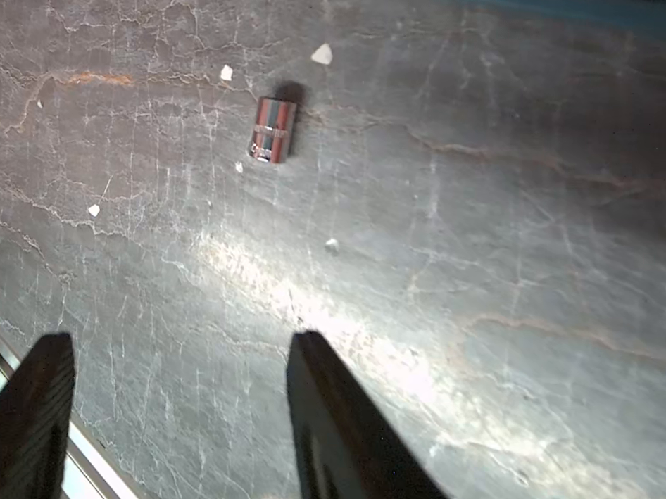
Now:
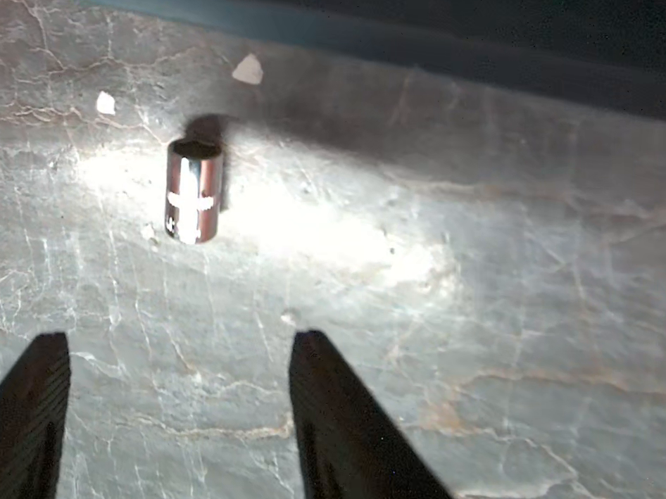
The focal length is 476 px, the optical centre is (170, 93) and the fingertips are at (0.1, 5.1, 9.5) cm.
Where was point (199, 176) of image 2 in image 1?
[277, 112]
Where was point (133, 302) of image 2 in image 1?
[219, 223]
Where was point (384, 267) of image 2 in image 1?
[407, 211]
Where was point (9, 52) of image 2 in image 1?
[173, 36]
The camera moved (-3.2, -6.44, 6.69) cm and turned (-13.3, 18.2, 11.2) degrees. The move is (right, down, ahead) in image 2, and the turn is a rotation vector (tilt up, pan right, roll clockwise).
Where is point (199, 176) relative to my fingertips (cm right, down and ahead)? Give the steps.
Match in image 1: (277, 112)
Lens distortion: small
Without the rotation = (277, 112) rotated by (13.3, -18.2, -11.2) degrees = (115, -6)
Parallax in y = -6 - 176 = -182 px
Pixels from centre = -6 - 93 = -99 px
Depth = (focal length * move down - pixels from centre * move ahead) / parallax = (476 * (-6.44) - (-99) * 6.69) / (-182) = (-3065.44 - (-662.31)) / (-182) = -2403.13 / (-182) = 13.2 cm
Right of the camera ~ 0.8 cm
Down from the camera ~ 2.1 cm
Offset = (right, down, depth) - fingertips = (0.8, 2.1, 13.2) - (0.1, 5.1, 9.5) = (0.7, -3.0, 3.7) cm
Between the fingers? no
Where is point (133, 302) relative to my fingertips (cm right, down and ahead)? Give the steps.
Match in image 1: (219, 223)
Lens distortion: small
Without the rotation = (219, 223) rotated by (13.3, -18.2, -11.2) degrees = (81, 113)
Parallax in y = 113 - 302 = -189 px
Pixels from centre = 113 - 93 = 20 px
Depth = (focal length * move down - pixels from centre * move ahead) / parallax = (476 * (-6.44) - 20 * 6.69) / (-189) = (-3065.44 - 133.8) / (-189) = -3199.24 / (-189) = 16.9 cm
Right of the camera ~ -1.3 cm
Down from the camera ~ 7.0 cm
Offset = (right, down, depth) - fingertips = (-1.3, 7.0, 16.9) - (0.1, 5.1, 9.5) = (-1.4, 1.9, 7.4) cm
Between the fingers? no
